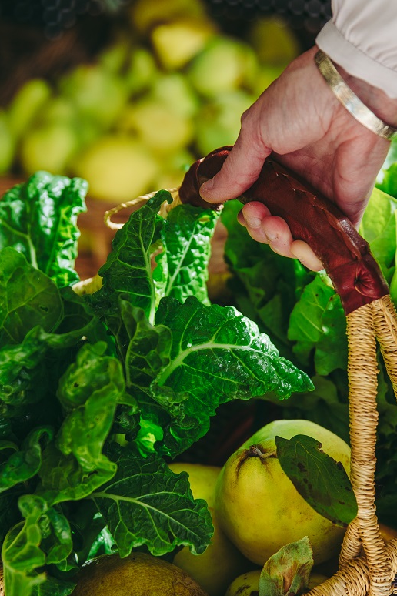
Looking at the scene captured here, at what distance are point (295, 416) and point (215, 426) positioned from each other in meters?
0.11

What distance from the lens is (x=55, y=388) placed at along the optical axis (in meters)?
0.74

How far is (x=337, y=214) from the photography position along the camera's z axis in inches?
26.9

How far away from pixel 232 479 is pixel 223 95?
104 cm

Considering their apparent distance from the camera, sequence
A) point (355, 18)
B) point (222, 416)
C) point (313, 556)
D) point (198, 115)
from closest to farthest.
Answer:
point (355, 18) → point (313, 556) → point (222, 416) → point (198, 115)

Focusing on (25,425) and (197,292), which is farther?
(197,292)

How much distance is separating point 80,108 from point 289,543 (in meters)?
1.15

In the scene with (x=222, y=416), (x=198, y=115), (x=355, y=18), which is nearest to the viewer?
(x=355, y=18)

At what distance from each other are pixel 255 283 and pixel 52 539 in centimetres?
37

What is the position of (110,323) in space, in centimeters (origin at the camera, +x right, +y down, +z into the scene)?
(-7, 2, 78)

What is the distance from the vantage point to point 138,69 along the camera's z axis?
5.80 ft

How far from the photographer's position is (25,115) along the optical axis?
5.73 ft

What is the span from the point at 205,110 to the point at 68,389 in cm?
109

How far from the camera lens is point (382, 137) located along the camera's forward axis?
70 cm

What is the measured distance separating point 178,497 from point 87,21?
155cm

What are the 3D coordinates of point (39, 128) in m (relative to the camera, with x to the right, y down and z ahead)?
(-0.28, -0.30, 1.70)

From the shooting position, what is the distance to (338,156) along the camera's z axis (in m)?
0.73

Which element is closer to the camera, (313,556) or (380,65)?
(380,65)

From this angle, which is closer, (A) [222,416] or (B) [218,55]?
(A) [222,416]

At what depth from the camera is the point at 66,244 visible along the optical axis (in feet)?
2.82

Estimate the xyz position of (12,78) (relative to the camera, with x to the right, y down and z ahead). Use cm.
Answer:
(-36, -43, 187)

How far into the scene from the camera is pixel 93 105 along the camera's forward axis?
173cm

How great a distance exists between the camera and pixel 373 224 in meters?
0.88
